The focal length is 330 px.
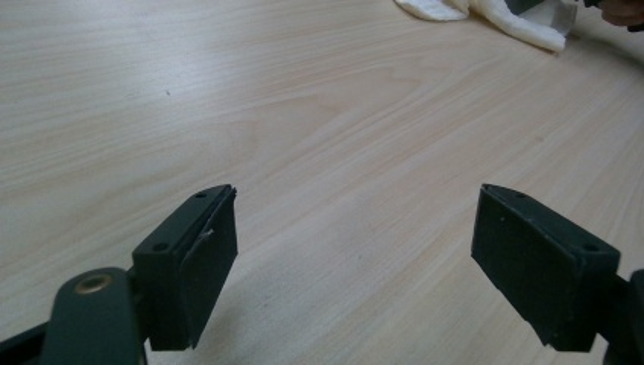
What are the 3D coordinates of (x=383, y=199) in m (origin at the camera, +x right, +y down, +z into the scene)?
(0.032, 0.009, 0.172)

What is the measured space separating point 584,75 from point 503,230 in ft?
1.10

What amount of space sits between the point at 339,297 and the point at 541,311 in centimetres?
7.9

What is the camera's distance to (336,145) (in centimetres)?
18.9

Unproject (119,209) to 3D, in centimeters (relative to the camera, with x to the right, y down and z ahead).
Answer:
(-8.6, 1.1, 13.9)

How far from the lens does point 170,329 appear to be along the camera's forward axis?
6.7 centimetres

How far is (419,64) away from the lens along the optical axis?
26.4 centimetres

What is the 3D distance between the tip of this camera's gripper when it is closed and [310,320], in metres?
0.05

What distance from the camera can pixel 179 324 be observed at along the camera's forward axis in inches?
2.62

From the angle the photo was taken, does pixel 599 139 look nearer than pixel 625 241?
No

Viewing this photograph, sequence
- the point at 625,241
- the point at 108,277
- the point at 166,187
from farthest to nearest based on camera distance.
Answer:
the point at 625,241 → the point at 166,187 → the point at 108,277

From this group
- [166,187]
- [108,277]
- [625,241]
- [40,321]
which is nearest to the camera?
[108,277]

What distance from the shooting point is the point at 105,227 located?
134mm

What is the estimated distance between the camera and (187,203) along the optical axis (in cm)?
8.4

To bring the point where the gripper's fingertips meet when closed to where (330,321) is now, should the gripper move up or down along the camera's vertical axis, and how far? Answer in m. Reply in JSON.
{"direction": "down", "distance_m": 0.048}

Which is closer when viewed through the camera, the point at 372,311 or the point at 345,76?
the point at 372,311

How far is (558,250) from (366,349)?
0.08 m

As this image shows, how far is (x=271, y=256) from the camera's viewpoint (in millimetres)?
141

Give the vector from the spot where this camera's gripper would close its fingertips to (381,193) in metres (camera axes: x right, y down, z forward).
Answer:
(0.022, -0.002, 0.061)

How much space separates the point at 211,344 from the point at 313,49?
0.20 metres

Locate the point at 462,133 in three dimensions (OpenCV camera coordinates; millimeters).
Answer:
(94, -33, 221)

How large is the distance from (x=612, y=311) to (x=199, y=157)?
15.8 centimetres

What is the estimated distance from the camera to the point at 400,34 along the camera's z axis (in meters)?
0.29

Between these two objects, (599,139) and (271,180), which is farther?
(599,139)

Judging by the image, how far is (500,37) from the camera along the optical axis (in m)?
0.33

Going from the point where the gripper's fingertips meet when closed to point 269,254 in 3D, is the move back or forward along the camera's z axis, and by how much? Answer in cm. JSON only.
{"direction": "forward", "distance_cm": 2.8}

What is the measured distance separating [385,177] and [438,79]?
0.396 ft
